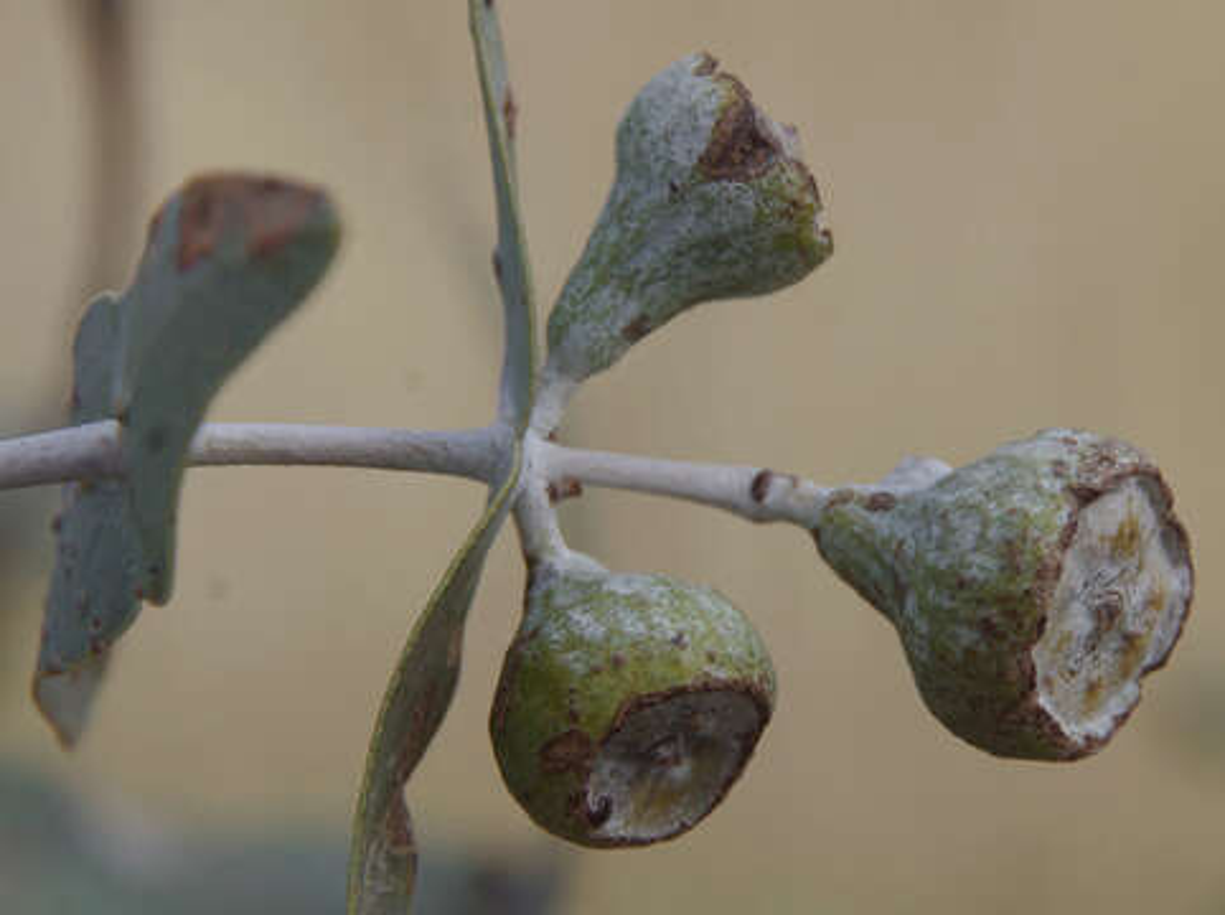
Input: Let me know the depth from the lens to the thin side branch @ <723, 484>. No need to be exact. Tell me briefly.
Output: It's about 0.08 metres away.
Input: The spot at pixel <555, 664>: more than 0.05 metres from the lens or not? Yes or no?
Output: Yes.
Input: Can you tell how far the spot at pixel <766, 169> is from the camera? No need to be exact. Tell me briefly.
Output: The depth is 0.08 metres.
